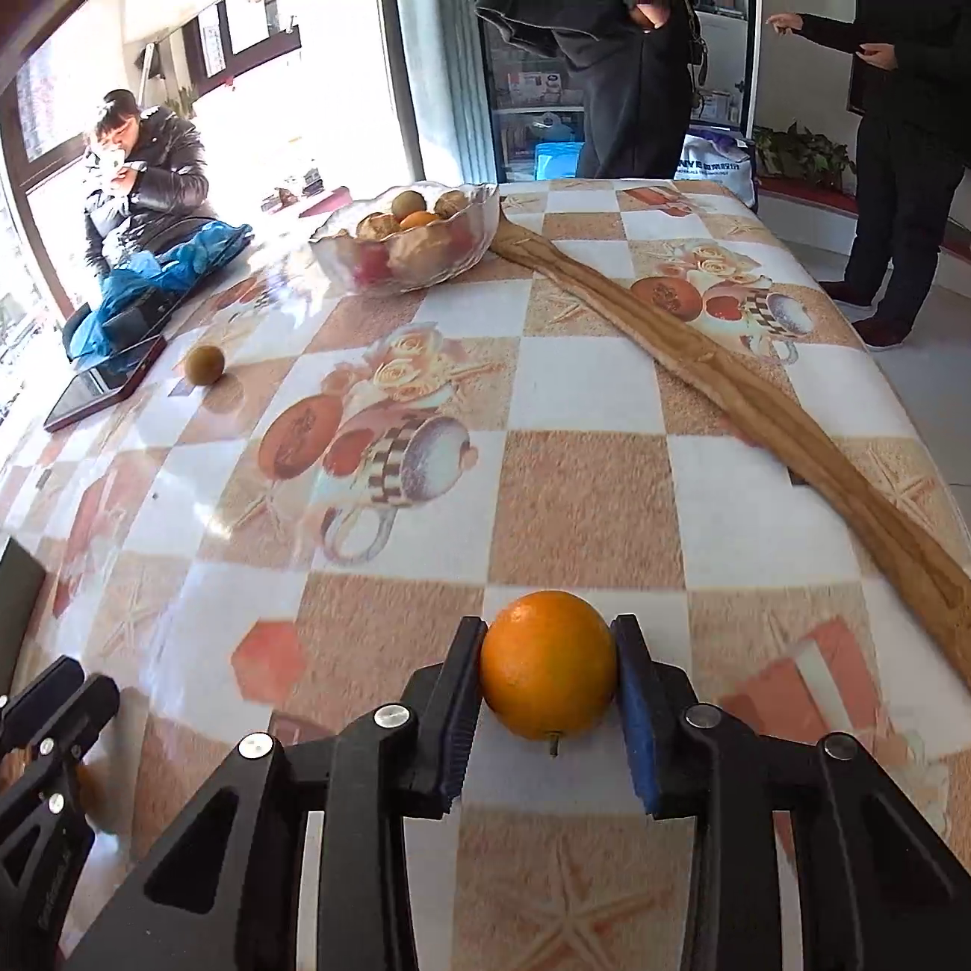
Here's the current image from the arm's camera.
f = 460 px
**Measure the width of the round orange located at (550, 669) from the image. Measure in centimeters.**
3.1

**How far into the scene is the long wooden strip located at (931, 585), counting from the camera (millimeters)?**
114

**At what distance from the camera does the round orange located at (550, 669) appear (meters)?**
0.090

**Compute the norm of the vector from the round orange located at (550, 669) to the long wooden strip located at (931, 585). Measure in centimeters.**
13.1

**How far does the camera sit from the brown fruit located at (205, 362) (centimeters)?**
20.5

